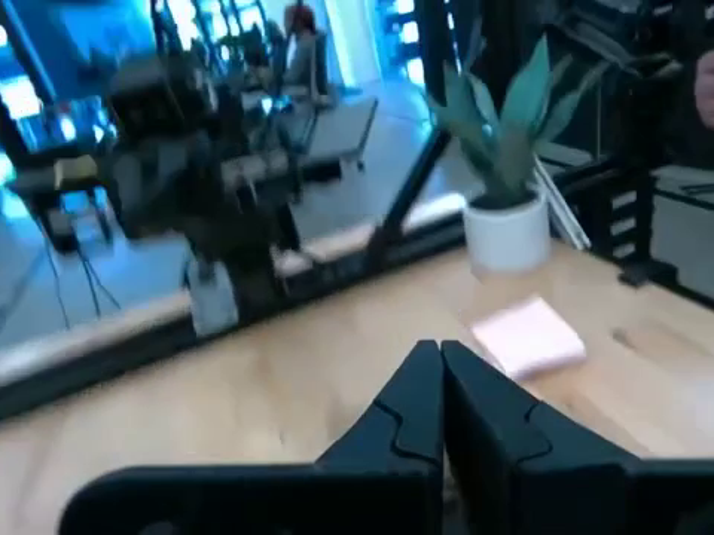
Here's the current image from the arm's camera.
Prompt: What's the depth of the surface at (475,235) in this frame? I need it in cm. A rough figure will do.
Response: I'd estimate 56 cm.

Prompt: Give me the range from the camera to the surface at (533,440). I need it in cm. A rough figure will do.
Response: Approximately 6 cm.

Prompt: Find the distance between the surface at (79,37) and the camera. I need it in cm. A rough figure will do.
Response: Looks like 101 cm.

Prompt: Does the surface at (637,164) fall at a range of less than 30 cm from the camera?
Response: no

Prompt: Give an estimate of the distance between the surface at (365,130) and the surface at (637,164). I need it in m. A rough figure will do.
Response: roughly 0.60 m

